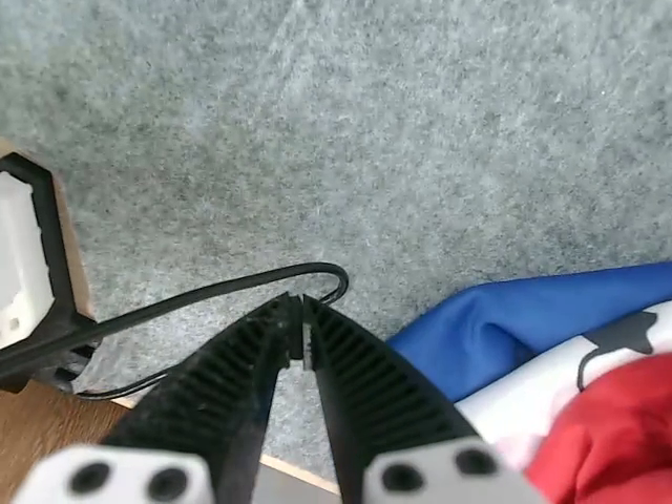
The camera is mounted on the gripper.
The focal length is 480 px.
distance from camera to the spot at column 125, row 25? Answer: About 14.1 cm.
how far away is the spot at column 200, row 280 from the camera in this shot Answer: About 18.1 cm.
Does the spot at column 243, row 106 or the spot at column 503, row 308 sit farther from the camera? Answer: The spot at column 503, row 308.
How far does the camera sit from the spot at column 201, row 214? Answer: About 16.8 cm.
